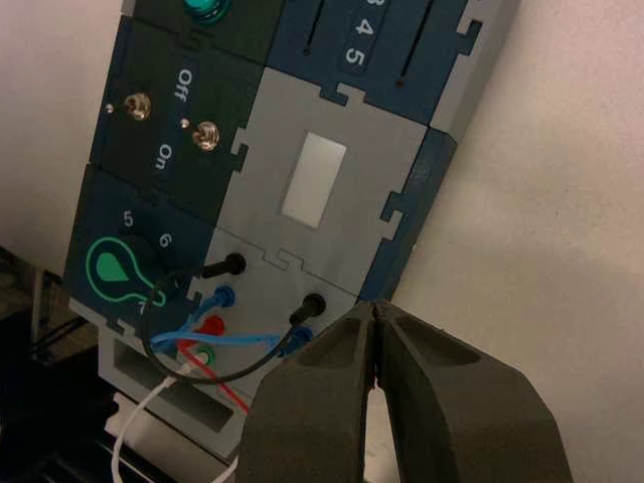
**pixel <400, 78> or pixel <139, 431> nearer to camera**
pixel <400, 78>

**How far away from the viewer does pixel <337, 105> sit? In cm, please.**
22.6

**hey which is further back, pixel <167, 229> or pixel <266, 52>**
pixel <167, 229>

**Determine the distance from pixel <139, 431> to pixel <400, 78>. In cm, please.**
50.6

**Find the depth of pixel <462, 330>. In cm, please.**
25.0

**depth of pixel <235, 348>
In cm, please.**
27.1

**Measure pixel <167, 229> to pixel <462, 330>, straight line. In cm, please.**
19.3

